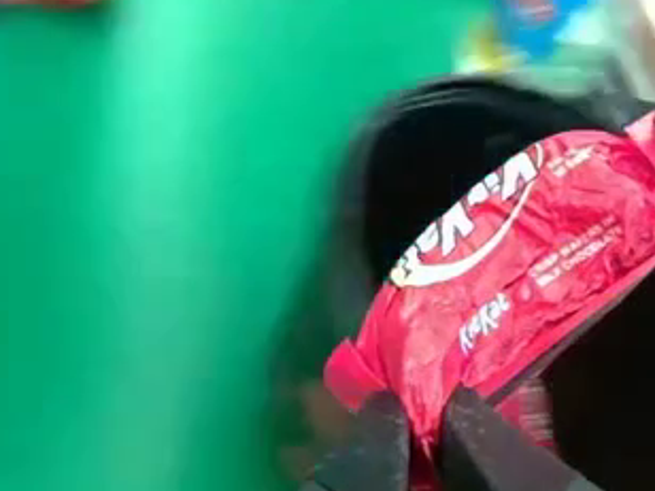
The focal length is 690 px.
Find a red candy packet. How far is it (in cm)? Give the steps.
Pixel: (564, 226)
Endpoints: (449, 209), (575, 333)
Span in the image = sqrt((575 - 449)^2 + (333 - 209)^2) = 177 px
Real span ≈ 2.8 cm
Distance = focal length * real span / span in the image = 690 * 2.8 / 177 = 10.9 cm
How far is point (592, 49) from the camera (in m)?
0.392
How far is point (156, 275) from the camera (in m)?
0.317
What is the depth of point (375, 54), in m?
0.450
